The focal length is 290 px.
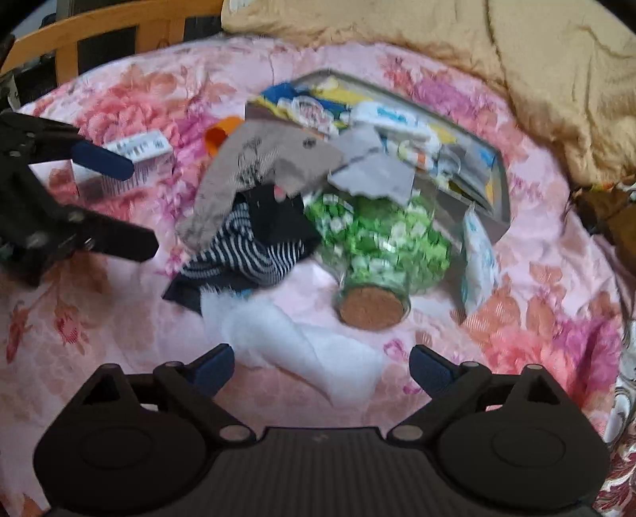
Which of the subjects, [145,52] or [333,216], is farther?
[145,52]

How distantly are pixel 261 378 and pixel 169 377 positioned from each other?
4.52 inches

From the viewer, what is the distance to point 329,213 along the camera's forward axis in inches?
9.84

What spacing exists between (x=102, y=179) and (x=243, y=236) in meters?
0.18

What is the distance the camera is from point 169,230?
0.761 feet

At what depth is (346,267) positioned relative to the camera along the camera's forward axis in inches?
9.38

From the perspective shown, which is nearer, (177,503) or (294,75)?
(177,503)

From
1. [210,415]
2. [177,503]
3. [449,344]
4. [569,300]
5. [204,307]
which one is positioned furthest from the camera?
[569,300]

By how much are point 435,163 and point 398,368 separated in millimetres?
256

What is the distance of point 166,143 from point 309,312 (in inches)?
9.59

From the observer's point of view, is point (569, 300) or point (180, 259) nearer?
point (180, 259)

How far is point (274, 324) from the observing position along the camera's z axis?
18.1 cm

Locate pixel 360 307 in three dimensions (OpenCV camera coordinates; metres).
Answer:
(0.029, 0.023, 0.215)

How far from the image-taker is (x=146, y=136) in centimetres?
26.9

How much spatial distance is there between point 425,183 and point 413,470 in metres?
0.27

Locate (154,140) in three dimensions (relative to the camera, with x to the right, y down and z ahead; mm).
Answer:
(-189, -153, 268)

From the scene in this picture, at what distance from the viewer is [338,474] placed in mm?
44

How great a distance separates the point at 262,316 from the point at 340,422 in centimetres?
8.7

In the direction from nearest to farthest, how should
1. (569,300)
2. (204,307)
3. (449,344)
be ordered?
(204,307)
(449,344)
(569,300)

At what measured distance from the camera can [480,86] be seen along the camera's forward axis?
47.1cm

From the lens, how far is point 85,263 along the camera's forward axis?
176 millimetres

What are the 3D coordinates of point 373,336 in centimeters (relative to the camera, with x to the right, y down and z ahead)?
(4.1, 4.8, 23.1)

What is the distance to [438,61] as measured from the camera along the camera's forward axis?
49.3cm
